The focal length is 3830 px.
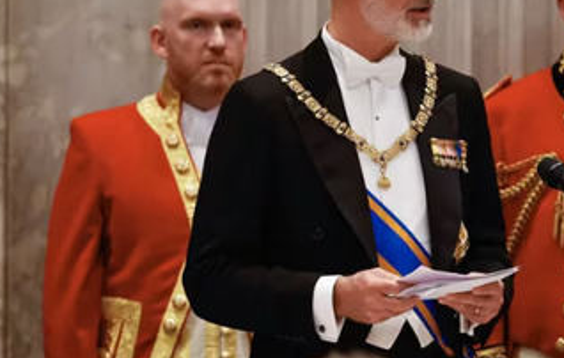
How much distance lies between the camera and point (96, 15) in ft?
34.8

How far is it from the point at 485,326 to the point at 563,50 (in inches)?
131

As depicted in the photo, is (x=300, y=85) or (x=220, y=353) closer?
(x=300, y=85)

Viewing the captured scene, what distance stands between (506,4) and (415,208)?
3.74 meters

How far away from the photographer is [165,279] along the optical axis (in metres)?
9.59

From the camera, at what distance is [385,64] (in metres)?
7.13

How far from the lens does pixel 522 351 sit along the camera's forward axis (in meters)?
9.53

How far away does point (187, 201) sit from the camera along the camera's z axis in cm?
970

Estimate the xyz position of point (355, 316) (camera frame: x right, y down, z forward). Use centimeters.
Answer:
(12, 23, 648)

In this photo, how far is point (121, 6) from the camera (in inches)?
418

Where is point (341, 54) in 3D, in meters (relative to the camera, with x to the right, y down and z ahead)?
(0.11, -0.23, 7.13)

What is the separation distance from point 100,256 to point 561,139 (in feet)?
3.98

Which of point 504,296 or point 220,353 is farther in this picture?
point 220,353

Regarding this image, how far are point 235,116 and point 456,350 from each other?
23.4 inches

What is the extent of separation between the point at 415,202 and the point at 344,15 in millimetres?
411

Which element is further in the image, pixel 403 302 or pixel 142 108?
pixel 142 108

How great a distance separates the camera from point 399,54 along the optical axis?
7.22 metres

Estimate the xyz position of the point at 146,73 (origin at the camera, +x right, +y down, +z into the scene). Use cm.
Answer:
(-38, -29, 1064)

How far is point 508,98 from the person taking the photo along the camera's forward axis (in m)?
9.84

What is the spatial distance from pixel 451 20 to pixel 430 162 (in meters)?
3.66

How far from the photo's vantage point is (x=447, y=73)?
732cm
